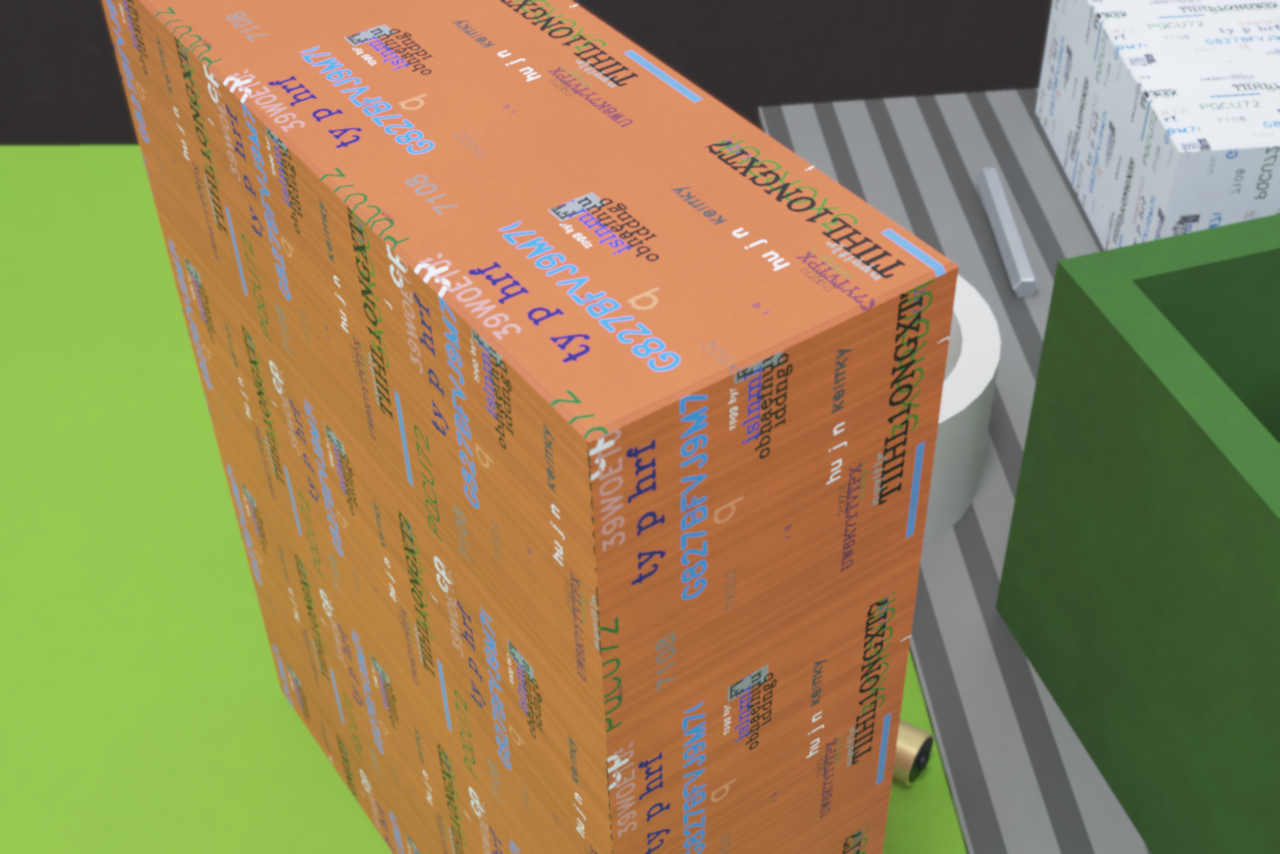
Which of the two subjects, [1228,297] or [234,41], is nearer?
[234,41]

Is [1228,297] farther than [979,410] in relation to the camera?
No

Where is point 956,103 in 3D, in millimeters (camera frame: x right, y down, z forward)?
(128, -131, 667)

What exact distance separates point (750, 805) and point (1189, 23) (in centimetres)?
39.7

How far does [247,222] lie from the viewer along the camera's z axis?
290mm

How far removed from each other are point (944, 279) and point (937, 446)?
234 millimetres

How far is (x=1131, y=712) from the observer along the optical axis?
0.397 metres

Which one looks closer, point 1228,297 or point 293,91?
point 293,91

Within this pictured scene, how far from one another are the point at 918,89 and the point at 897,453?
76.0 cm

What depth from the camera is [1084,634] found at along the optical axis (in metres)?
0.412

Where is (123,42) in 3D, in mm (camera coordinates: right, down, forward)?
(-98, -73, 312)

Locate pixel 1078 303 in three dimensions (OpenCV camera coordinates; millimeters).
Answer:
(101, -28, 378)

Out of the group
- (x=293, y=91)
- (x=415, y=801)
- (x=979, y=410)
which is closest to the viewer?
(x=293, y=91)

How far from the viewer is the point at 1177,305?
0.387 meters

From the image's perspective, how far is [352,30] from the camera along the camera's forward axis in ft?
0.919

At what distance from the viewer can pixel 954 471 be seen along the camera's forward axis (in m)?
0.470

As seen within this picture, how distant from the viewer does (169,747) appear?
437mm

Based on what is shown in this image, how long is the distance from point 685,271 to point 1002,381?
330mm

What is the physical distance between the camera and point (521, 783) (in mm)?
287

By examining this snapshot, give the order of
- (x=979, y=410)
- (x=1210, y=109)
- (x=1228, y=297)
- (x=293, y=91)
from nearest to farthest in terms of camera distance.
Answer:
(x=293, y=91), (x=1228, y=297), (x=979, y=410), (x=1210, y=109)

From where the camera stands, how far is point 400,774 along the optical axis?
1.200ft

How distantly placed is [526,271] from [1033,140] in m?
0.460
